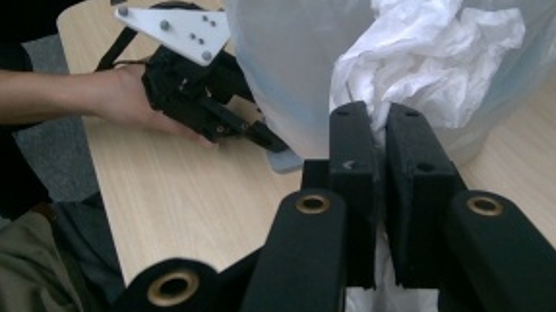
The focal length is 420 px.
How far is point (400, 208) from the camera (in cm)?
7.9
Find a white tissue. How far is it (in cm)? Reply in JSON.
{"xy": [421, 61], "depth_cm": 12.3}
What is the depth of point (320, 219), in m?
0.07
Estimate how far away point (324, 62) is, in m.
0.20
